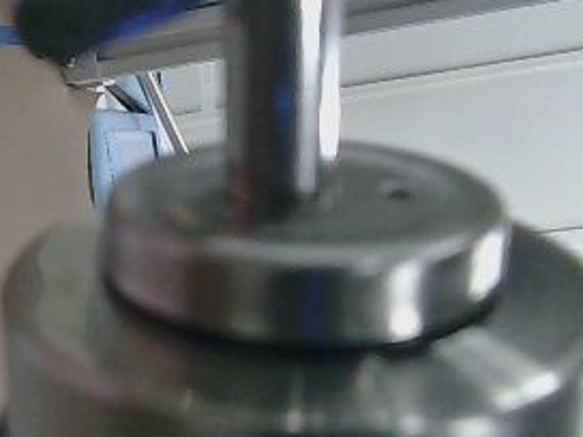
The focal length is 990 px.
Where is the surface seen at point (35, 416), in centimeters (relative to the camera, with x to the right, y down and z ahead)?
(-4.7, 3.7, 17.9)

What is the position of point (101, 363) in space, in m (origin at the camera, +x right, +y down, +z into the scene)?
(-0.033, 0.025, 0.171)

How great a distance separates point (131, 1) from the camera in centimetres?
14.3

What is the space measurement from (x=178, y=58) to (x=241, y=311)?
411mm

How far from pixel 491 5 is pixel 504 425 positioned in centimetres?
40.0

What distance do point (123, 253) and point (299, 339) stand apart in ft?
0.126

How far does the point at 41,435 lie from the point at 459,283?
8.0 centimetres

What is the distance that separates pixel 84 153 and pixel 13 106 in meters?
0.102

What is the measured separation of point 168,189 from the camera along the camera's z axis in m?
0.194

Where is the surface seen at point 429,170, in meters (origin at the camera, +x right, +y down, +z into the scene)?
(0.029, -0.010, 0.214)

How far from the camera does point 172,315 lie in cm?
17.5

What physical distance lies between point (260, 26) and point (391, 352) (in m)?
0.060

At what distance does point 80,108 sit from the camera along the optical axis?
59.2 cm

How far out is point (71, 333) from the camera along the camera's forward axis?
18.1cm

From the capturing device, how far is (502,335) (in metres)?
0.193

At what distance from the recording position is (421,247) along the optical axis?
0.172 m

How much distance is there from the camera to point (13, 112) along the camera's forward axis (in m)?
0.497

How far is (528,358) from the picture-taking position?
19.2cm
